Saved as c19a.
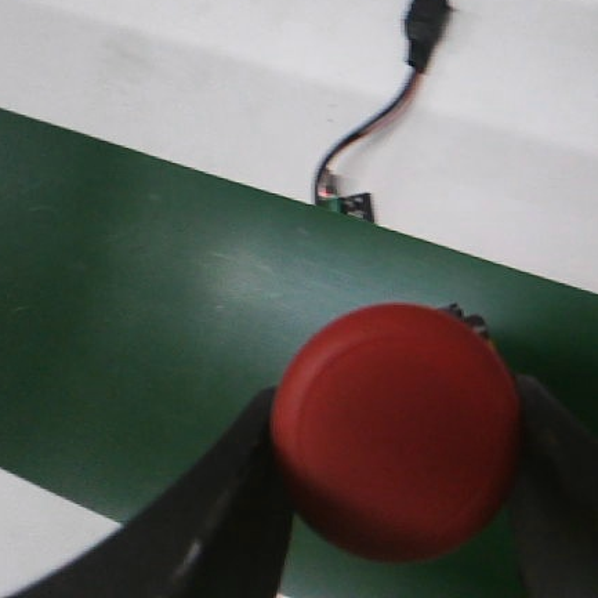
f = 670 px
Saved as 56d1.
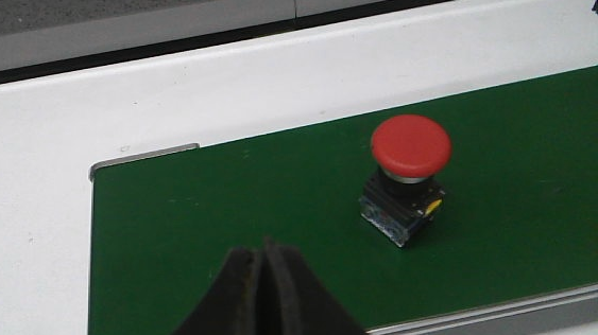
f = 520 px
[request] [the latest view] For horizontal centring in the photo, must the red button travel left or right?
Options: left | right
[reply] left
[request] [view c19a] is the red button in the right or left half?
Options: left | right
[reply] right
